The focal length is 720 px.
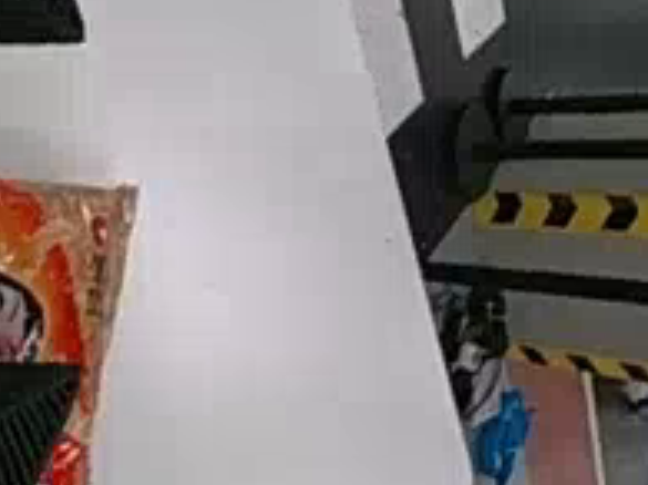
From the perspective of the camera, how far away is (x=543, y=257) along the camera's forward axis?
2491 mm

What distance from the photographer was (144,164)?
36.6cm

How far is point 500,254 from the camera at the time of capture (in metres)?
2.583

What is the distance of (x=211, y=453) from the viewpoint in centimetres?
42.2

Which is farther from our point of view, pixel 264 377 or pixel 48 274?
pixel 264 377

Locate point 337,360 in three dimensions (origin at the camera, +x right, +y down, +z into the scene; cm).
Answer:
(1.0, 8.4, 52.1)

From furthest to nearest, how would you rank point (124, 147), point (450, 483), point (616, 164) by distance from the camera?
1. point (616, 164)
2. point (450, 483)
3. point (124, 147)

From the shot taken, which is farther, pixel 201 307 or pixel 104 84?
pixel 201 307

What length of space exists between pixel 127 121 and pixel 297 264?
162 mm

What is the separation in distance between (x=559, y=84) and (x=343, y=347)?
301.0cm

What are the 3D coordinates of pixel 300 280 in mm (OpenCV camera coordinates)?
(-15, 25, 480)

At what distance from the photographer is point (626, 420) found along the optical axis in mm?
4883

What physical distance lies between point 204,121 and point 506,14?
2516 millimetres

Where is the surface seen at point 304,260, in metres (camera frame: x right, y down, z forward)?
(-0.013, 0.012, 0.480)

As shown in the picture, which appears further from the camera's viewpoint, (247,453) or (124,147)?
(247,453)

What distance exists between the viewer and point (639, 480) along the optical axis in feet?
17.668

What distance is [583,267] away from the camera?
241.8 cm

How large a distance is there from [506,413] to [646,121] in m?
1.292

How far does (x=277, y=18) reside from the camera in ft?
1.448

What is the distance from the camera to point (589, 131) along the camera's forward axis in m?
2.991

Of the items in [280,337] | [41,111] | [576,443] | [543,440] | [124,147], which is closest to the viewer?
[41,111]

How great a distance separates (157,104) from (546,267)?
90.46 inches

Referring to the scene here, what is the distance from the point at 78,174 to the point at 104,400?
0.112 metres
